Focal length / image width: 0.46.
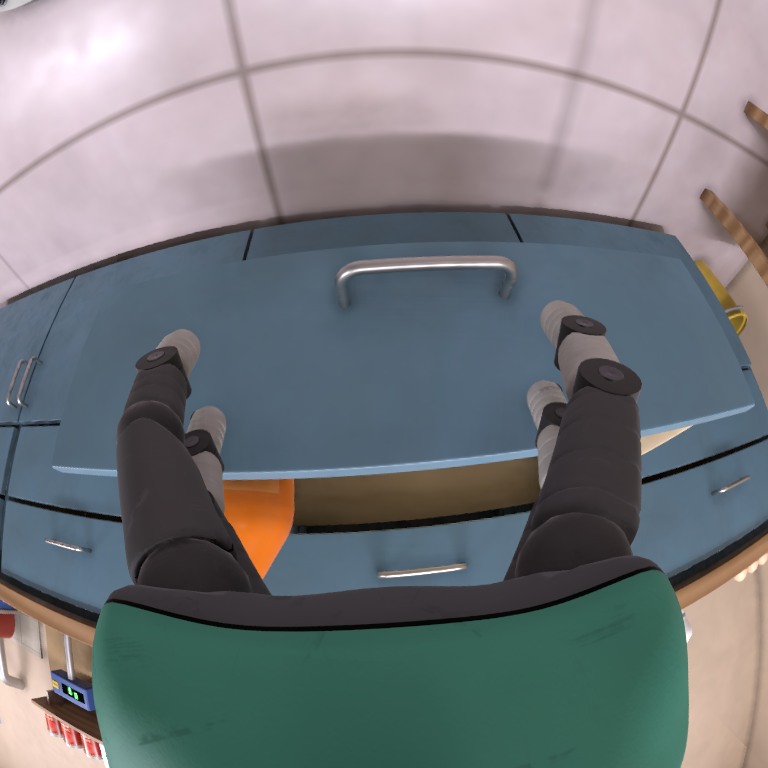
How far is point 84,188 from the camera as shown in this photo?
0.522m

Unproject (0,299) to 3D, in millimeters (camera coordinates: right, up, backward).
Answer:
(-1392, 307, -701)

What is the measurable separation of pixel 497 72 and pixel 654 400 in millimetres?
649

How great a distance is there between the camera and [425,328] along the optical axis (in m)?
0.197

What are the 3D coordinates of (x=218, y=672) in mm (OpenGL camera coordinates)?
(-16, -28, -23)

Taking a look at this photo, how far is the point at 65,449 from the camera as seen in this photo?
6.46 inches

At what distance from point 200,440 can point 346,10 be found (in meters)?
0.668

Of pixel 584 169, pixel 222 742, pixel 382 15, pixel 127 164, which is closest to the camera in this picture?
pixel 222 742

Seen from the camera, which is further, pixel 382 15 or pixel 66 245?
pixel 66 245

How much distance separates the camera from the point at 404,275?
0.217 meters

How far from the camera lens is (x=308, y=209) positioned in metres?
0.725

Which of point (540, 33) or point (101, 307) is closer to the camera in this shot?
point (101, 307)

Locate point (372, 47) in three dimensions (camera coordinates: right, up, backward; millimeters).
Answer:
(-20, 577, -409)

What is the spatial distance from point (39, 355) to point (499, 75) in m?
1.159

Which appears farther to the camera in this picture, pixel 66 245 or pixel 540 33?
pixel 66 245

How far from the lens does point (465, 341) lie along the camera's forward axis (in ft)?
0.632

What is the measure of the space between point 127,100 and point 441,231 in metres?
0.705

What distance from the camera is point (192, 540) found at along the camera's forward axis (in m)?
0.045

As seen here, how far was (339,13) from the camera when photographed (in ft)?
1.128

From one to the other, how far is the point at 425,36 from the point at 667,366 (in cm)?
63.0

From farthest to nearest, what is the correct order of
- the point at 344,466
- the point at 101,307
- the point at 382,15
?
the point at 382,15
the point at 101,307
the point at 344,466

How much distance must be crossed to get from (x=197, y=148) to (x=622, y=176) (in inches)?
38.43

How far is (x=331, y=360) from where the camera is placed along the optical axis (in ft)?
0.619
